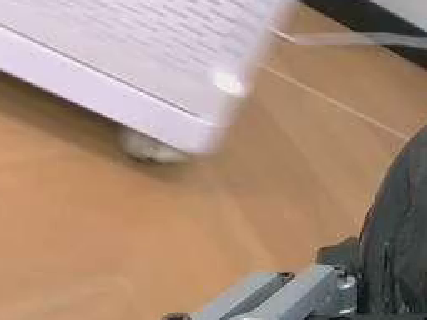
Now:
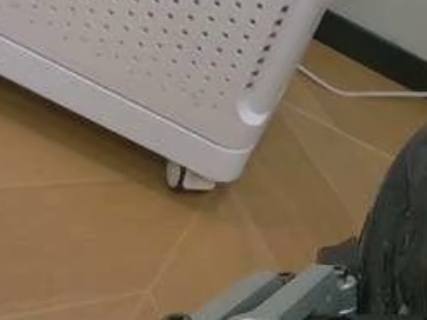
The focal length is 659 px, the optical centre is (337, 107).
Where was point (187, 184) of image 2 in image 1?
[160, 157]
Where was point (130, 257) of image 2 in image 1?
[103, 241]
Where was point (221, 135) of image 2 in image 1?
[197, 106]
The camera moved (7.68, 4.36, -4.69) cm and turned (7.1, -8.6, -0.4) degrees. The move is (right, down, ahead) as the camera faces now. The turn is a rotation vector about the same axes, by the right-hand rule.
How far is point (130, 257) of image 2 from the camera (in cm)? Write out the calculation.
Same point in image 1: (103, 241)
Lens distortion: small
Without the rotation = (103, 241) rotated by (-7.1, 8.6, 0.4) degrees = (203, 320)
Shift in x = 203 - 130 = 73 px
Pixels from centre = 203 - 337 = -134 px
Depth = (focal length * move right - pixels from centre * move ahead) / shift = (659 * 7.68 - (-134) * (-4.69)) / 73 = (5061.12 - 628.46) / 73 = 4432.66 / 73 = 60.7 cm
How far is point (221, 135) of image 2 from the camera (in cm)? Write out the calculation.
Same point in image 1: (197, 106)
Lens distortion: small
Without the rotation = (197, 106) rotated by (-7.1, 8.6, 0.4) degrees = (297, 187)
Shift in x = 297 - 221 = 76 px
Pixels from centre = 297 - 337 = -40 px
Depth = (focal length * move right - pixels from centre * move ahead) / shift = (659 * 7.68 - (-40) * (-4.69)) / 76 = (5061.12 - 187.6) / 76 = 4873.52 / 76 = 64.1 cm
